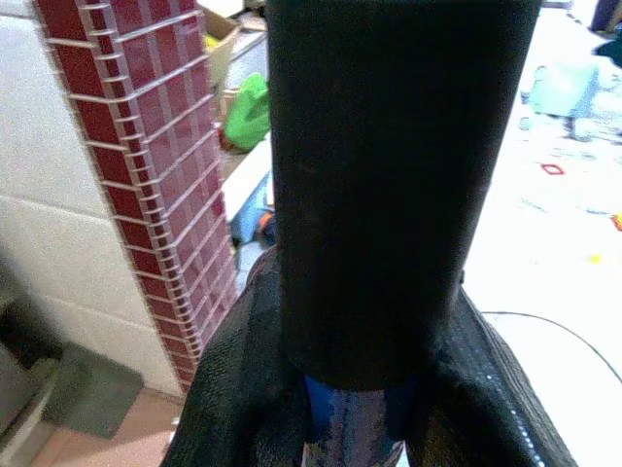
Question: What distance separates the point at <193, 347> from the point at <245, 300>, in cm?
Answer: It comes to 61.0 centimetres.

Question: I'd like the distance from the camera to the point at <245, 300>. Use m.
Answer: Looks like 0.069 metres.

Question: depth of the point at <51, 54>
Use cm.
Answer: Maybe 34.9 centimetres.

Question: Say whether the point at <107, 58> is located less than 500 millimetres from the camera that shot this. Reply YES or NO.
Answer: YES

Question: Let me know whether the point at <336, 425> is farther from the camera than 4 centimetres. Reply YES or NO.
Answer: YES

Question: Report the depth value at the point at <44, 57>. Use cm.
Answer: It's roughly 36.1 centimetres from the lens.

